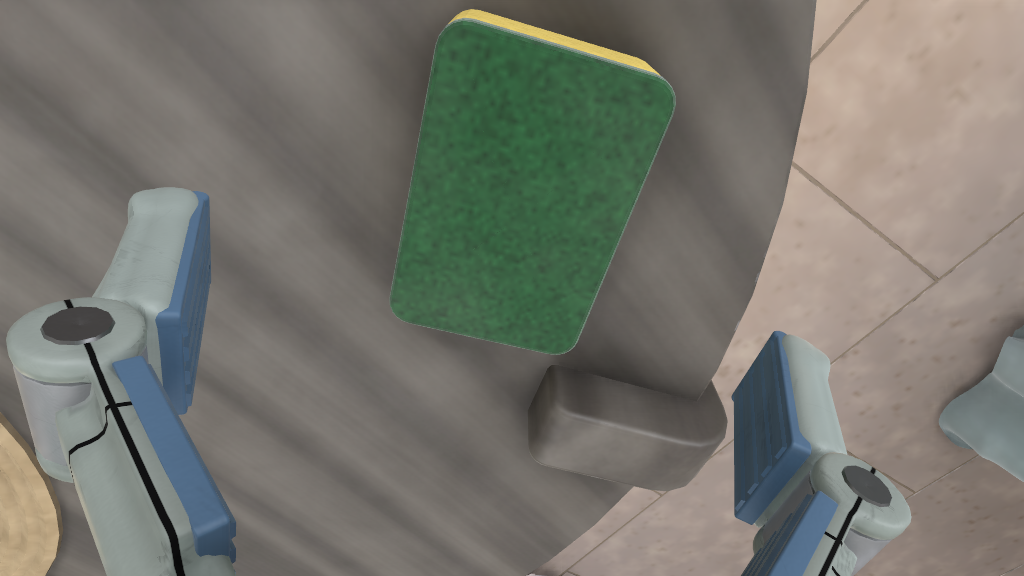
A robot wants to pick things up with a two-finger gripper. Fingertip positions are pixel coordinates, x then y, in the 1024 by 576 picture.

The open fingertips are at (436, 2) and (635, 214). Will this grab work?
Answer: Yes

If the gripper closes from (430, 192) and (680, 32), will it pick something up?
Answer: No

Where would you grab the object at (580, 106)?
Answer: [[385, 151], [640, 217]]

